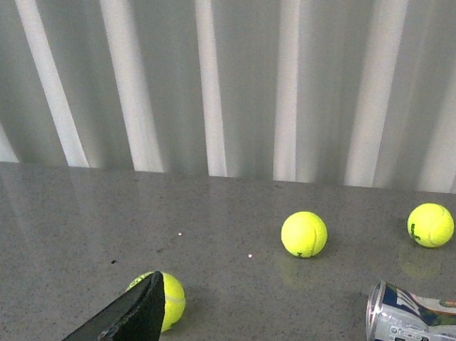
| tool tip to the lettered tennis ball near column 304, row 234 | 42.8 cm |
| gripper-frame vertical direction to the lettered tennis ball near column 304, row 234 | down |
